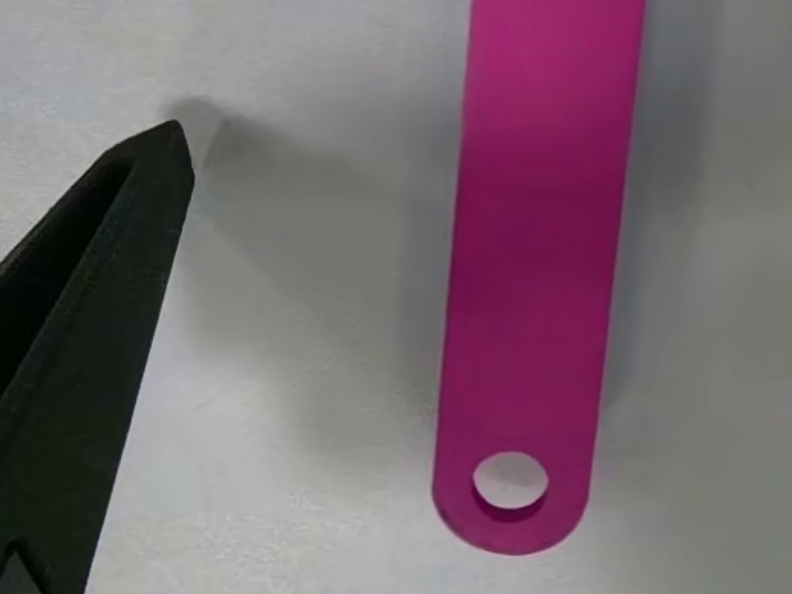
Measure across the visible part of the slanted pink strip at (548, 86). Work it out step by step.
True span ≈ 2.0 cm
Edge pixels: (465, 78), (635, 96)
Span in the image = √((635 - 465)² + (96 - 78)²) = 171 px
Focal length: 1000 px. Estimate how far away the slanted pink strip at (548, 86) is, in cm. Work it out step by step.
Distance = focal length × true span / span in the image = 1000 × 2.0 / 171 = 11.7 cm
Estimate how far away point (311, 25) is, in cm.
13.1
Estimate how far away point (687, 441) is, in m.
0.14
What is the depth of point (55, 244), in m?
0.10
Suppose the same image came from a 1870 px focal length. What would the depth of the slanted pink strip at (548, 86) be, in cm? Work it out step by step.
Distance = focal length × true span / span in the image = 1870 × 2.0 / 171 = 21.9 cm
